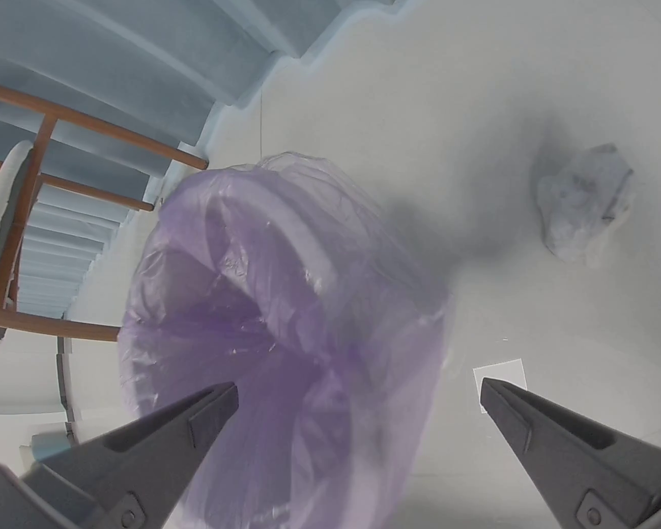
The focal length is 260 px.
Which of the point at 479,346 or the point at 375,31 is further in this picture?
the point at 375,31

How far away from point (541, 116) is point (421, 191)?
18.7 cm

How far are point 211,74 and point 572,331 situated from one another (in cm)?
75.0

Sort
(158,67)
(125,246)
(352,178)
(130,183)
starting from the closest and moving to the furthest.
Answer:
(352,178) < (158,67) < (130,183) < (125,246)

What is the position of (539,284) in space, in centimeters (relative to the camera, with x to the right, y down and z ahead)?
(22.1, 2.3, 22.7)

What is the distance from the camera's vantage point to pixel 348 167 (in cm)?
38.4

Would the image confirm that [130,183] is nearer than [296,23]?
No

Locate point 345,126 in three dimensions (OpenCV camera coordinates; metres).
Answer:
(0.020, -0.225, 0.399)

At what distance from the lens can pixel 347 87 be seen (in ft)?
1.345

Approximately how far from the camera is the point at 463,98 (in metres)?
0.295

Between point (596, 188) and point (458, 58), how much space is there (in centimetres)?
29.0

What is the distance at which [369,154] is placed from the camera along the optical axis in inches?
14.42

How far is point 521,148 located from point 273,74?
56.8 centimetres

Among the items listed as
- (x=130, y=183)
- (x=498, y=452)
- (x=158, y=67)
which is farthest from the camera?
(x=130, y=183)

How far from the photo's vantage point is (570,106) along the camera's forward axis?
0.213 metres

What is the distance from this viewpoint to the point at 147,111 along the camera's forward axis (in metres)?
0.505

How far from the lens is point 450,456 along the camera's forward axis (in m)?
0.250

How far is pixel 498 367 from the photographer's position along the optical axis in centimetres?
24.0

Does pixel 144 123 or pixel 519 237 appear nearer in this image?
pixel 519 237

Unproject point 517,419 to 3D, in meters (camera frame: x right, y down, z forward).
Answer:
(0.057, 0.049, 0.062)

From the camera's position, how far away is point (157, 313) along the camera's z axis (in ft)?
0.602

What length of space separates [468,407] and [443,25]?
22.59 inches

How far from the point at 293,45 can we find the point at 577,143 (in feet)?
1.680
